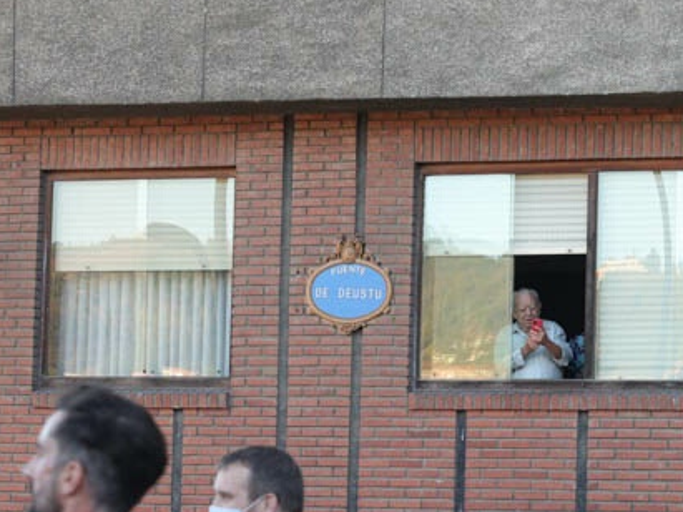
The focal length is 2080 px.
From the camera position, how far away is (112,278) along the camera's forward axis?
14876 mm

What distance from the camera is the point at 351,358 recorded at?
547 inches

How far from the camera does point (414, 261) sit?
13.8m

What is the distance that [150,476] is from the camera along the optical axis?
4.03 m

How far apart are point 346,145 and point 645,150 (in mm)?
2032

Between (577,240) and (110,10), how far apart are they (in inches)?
138

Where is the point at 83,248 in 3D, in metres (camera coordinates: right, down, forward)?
(-1.81, -0.05, 14.93)

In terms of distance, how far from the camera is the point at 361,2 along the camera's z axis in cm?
1367

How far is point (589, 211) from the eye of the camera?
13.7 m

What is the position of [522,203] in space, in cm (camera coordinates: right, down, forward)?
(120, -35, 1383)

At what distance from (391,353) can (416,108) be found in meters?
1.63

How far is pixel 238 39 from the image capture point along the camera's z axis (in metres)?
13.9

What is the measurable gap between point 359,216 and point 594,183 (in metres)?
1.59

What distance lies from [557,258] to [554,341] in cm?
55

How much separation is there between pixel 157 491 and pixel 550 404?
109 inches

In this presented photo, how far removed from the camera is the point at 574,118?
13.6m

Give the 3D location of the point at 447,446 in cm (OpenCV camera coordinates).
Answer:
(69, 124, 1358)

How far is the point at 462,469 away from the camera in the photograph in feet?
44.5
